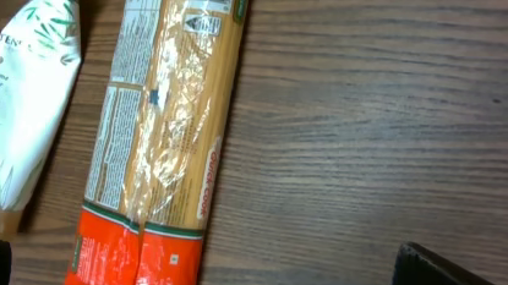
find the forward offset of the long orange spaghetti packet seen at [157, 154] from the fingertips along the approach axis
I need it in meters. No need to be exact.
That'd be 0.14 m.

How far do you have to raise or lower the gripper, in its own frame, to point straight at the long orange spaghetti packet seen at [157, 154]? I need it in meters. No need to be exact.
You'd move 0.05 m down.

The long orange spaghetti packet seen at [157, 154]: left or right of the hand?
The answer is left.

